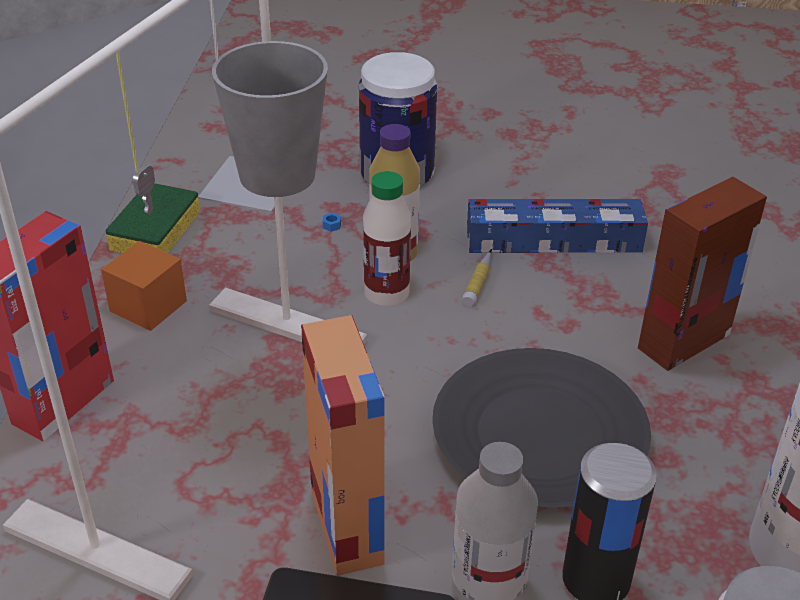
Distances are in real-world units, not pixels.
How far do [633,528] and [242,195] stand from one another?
646 millimetres

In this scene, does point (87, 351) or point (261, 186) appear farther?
point (87, 351)

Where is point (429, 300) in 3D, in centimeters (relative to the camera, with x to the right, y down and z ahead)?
(3.0, 0.1, 113.0)

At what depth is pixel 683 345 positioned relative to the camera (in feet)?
3.43

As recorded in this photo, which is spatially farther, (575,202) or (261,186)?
(575,202)

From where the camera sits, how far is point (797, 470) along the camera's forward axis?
810 millimetres

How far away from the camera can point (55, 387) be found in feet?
2.51

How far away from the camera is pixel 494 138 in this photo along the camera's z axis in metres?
1.36

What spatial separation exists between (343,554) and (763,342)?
48.3 centimetres

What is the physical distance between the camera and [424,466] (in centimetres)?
96.2

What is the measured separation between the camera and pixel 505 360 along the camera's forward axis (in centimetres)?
104.3

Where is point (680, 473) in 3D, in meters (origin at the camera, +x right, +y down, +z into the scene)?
(0.240, 0.149, 0.959)

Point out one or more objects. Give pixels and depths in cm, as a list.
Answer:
- bottle [387,241]: 107.1 cm
- nut [331,222]: 121.3 cm

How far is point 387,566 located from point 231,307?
1.103ft

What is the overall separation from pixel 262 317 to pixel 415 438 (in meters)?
0.21

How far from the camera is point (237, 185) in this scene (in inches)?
50.34

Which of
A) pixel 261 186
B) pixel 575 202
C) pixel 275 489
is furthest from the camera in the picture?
pixel 575 202

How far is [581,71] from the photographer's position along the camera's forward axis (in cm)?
149.5
